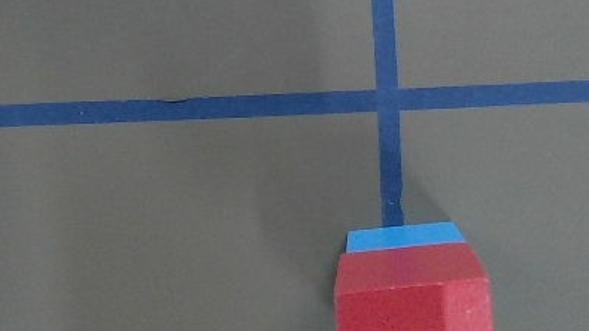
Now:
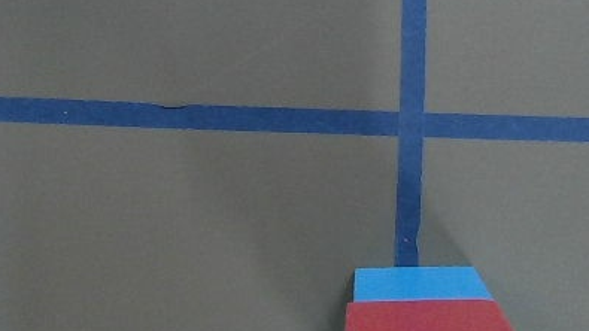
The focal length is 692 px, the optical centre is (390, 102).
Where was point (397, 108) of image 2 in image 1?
[374, 86]
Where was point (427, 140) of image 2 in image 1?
[403, 113]
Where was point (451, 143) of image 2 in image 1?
[424, 114]
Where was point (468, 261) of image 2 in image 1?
[448, 217]
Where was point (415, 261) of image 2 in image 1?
[400, 221]
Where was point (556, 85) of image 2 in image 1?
[513, 56]
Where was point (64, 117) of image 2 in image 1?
[81, 117]
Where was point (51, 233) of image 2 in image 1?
[76, 221]
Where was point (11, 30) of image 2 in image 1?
[27, 44]
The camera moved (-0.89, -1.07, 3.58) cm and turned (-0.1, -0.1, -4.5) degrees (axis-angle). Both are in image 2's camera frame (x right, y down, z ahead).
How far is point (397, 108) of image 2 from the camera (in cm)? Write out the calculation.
In image 1: (374, 86)
Lens distortion: small
Corrected for the turn = (374, 86) rotated by (0.1, 0.1, 4.5) degrees = (377, 84)
Disparity in y = 84 - 108 = -24 px
Pixels from centre = 84 - 102 = -18 px
Depth = (focal length × move down - pixels from centre × move ahead) / disparity = (692 × (-1.07) - (-18) × 3.58) / (-24) = (-740.44 - (-64.44)) / (-24) = -676 / (-24) = 28.2 cm
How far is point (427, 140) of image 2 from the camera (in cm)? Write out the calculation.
In image 1: (403, 113)
Lens distortion: small
Corrected for the turn = (403, 113) rotated by (0.1, 0.1, 4.5) degrees = (403, 113)
Disparity in y = 113 - 140 = -27 px
Pixels from centre = 113 - 102 = 11 px
Depth = (focal length × move down - pixels from centre × move ahead) / disparity = (692 × (-1.07) - 11 × 3.58) / (-27) = (-740.44 - 39.38) / (-27) = -779.82 / (-27) = 28.9 cm
